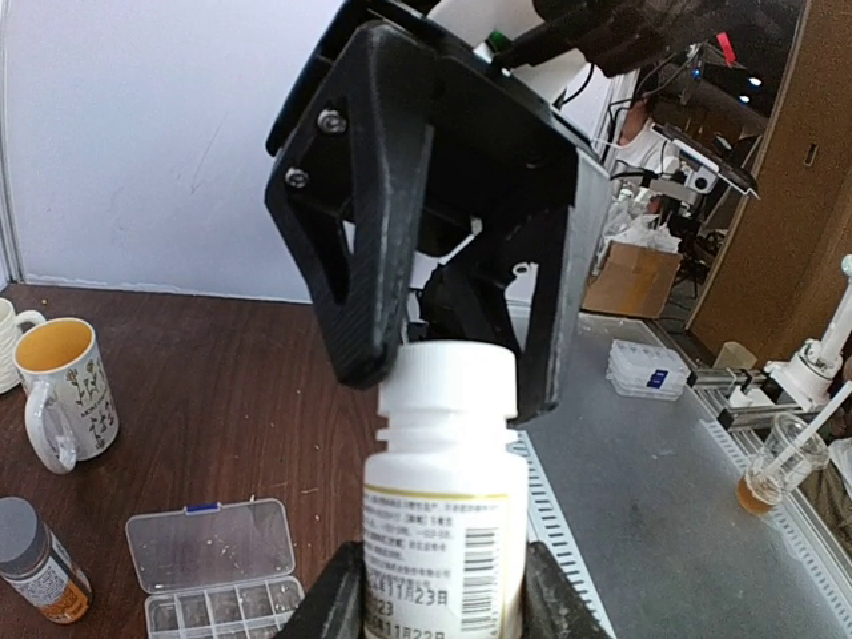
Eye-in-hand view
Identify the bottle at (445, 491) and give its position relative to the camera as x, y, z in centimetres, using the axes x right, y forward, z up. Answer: (0.1, 7.3, -2.7)
